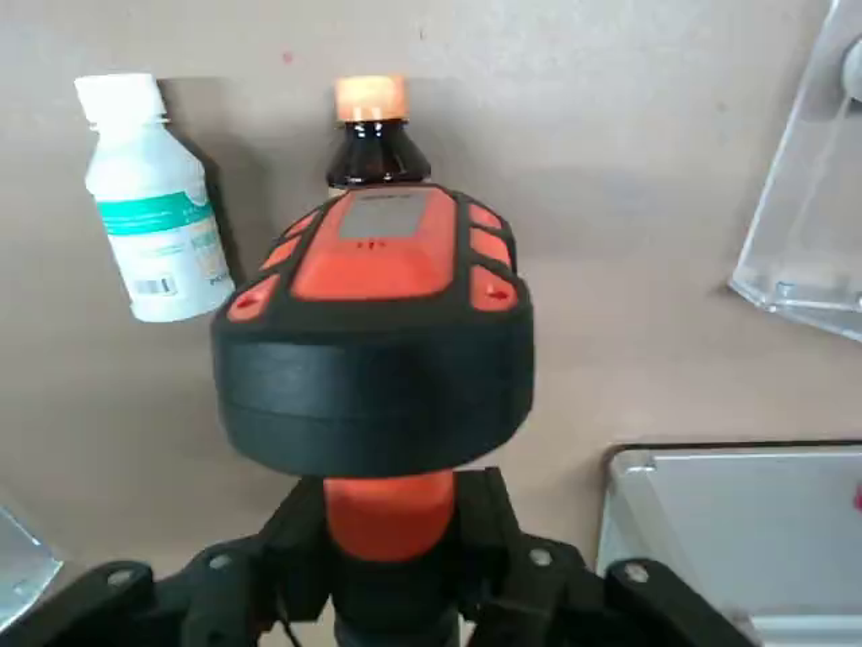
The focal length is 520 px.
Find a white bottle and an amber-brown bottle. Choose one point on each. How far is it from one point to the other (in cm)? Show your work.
White bottle: at (144, 181), depth: about 20.5 cm
Amber-brown bottle: at (379, 154), depth: about 20.6 cm
Offset across the image: about 9.4 cm
Depth offset = 20.6 - 20.5 = 0.1 cm
Straight-line distance = sqrt(offset across the image^2 + depth offset^2) = sqrt(9.4^2 + 0.1^2) = 9.4 cm
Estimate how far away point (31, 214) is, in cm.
25.2
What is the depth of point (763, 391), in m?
0.289
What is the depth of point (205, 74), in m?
0.224
